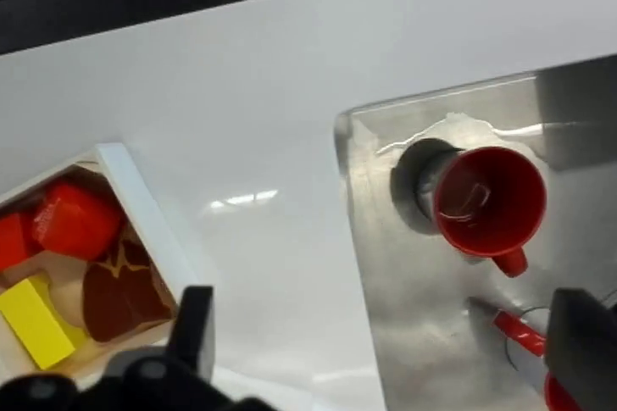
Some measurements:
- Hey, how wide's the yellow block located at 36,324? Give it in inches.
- Roughly 1.3 in
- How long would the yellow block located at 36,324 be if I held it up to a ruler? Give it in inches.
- Roughly 2.4 in
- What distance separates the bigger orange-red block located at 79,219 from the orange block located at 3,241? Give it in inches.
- Roughly 2.3 in
